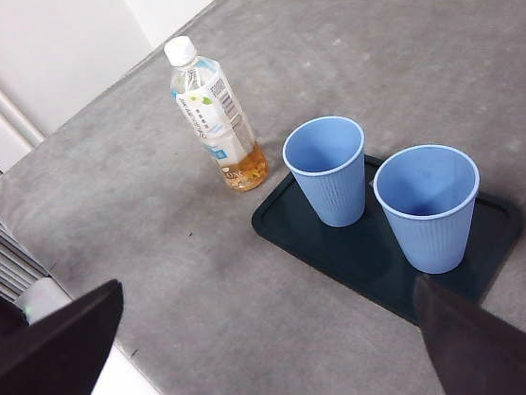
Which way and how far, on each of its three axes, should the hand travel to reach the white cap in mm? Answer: 93 mm to the left / 45 mm up / 369 mm forward
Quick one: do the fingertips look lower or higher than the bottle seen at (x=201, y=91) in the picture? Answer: Lower
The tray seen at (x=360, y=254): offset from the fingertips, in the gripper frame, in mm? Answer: 98 mm to the right / 158 mm down / 295 mm forward
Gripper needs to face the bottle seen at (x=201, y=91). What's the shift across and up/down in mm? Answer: 74 mm to the left / 2 mm up
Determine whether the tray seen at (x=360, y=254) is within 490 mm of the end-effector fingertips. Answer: Yes
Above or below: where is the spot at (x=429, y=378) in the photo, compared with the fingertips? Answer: Below
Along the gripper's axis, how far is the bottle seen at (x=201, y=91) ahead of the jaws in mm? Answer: Approx. 371 mm
